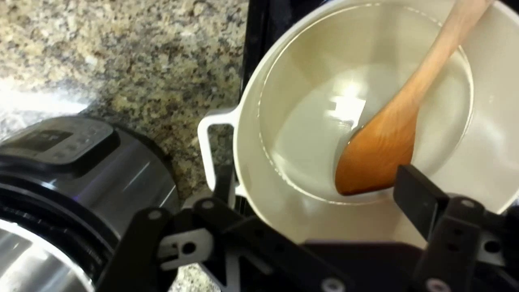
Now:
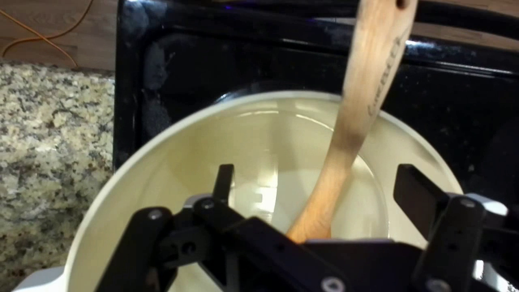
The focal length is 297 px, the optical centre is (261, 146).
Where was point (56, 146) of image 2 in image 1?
[195, 32]
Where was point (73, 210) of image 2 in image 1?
[205, 85]
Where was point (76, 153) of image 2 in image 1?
[209, 38]
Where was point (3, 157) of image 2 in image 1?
[159, 39]
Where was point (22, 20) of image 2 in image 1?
out of view
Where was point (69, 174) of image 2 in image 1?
[203, 56]
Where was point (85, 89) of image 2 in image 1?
out of view
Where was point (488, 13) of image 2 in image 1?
out of view
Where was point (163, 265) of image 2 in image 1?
on the gripper
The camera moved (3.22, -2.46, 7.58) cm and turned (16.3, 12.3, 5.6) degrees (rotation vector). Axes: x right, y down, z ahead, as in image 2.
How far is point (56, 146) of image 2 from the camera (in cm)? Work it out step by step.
Match in image 1: (195, 32)
Lens distortion: small
Without the rotation = (195, 32) rotated by (-16.3, -12.3, -5.6) degrees = (123, 127)
Shift in x = 123 − 56 = 67 px
Pixels from centre = 123 − 261 = -138 px
Depth = (focal length × move right − pixels from centre × move ahead) ÷ shift = (297 × 3.22 − (-138) × 7.58) ÷ 67 = (956.34 − (-1046.04)) ÷ 67 = 2002.38 ÷ 67 = 29.9 cm
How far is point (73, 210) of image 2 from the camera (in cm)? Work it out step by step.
Match in image 1: (205, 85)
Lens distortion: small
Without the rotation = (205, 85) rotated by (-16.3, -12.3, -5.6) degrees = (134, 179)
Shift in x = 134 − 73 = 61 px
Pixels from centre = 134 − 261 = -127 px
Depth = (focal length × move right − pixels from centre × move ahead) ÷ shift = (297 × 3.22 − (-127) × 7.58) ÷ 61 = (956.34 − (-962.66)) ÷ 61 = 1919 ÷ 61 = 31.5 cm
